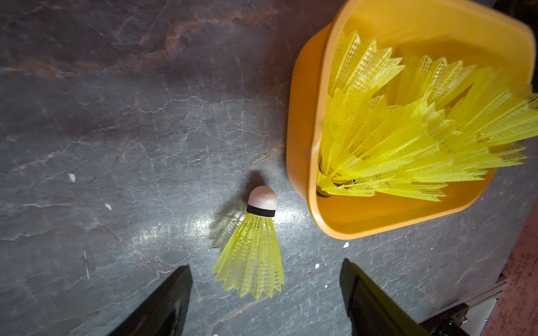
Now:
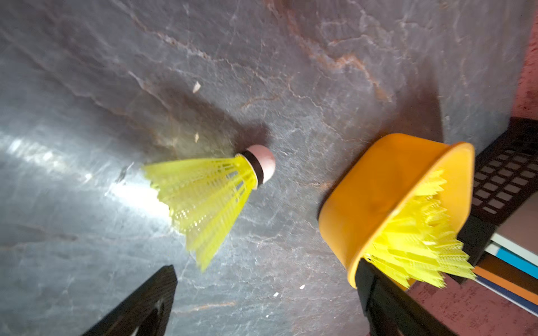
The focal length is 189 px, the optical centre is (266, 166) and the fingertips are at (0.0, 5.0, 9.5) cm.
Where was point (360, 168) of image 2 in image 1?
[292, 110]
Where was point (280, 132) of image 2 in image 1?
[173, 148]
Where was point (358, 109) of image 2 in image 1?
[240, 59]
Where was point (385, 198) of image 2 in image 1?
[307, 131]
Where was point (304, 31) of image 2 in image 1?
[106, 59]
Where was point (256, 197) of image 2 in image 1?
[206, 209]
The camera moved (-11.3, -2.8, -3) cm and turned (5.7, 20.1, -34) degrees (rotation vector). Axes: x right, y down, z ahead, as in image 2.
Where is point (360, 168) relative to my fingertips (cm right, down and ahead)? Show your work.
In image 1: (292, 110)
Lens distortion: small
Without the rotation = (292, 110) rotated by (-5.7, -20.1, 34) degrees = (250, 134)
Parallax in x = 250 - 360 = -110 px
Pixels from centre = 250 - 266 = -16 px
Depth = (focal length * move right - pixels from centre * move ahead) / parallax = (189 * (-11.3) - (-16) * (-3)) / (-110) = (-2135.7 - 48) / (-110) = -2183.7 / (-110) = 19.9 cm
Right of the camera = (x - centre x) * depth / focal length = (360 - 266) * 19.9 / 189 = 9.9 cm
Down from the camera = (y - centre y) * depth / focal length = (168 - 166) * 19.9 / 189 = 0.2 cm
From the fingertips = (right, down, depth) - fingertips = (9.9, 0.2, 19.9) - (0.0, 5.0, 9.5) = (9.9, -4.8, 10.4) cm
If I closed now, would that point be between the fingertips? no
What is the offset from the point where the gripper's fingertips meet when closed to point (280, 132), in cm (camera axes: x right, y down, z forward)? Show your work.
In image 1: (173, 148)
Lens distortion: small
Without the rotation = (173, 148) rotated by (-5.7, -20.1, 34) degrees = (107, 81)
Parallax in x = 107 - 280 = -173 px
Pixels from centre = 107 - 266 = -159 px
Depth = (focal length * move right - pixels from centre * move ahead) / parallax = (189 * (-11.3) - (-159) * (-3)) / (-173) = (-2135.7 - 477) / (-173) = -2612.7 / (-173) = 15.1 cm
Right of the camera ≈ 1.1 cm
Down from the camera ≈ -2.5 cm
From the fingertips = (right, down, depth) - fingertips = (1.1, -2.5, 15.1) - (0.0, 5.0, 9.5) = (1.1, -7.5, 5.6) cm
If I closed now, would that point be between the fingertips? no
